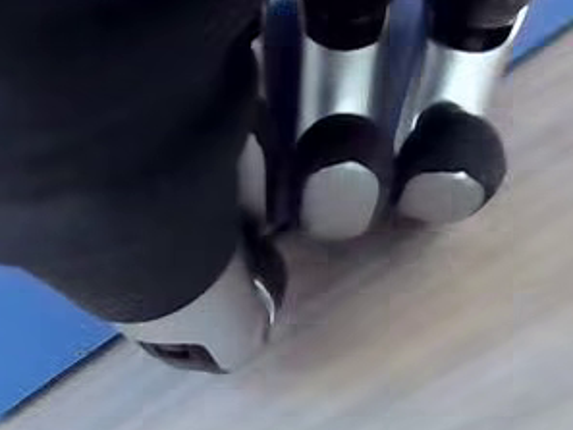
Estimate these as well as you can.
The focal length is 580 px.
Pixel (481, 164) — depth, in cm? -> 10.9 cm.
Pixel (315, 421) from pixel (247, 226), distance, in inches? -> 1.4 in.
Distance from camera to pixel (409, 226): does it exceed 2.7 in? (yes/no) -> Yes.
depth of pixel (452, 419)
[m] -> 0.087 m.
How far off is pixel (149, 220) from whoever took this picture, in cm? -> 6.4 cm.
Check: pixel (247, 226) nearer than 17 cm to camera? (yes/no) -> Yes.
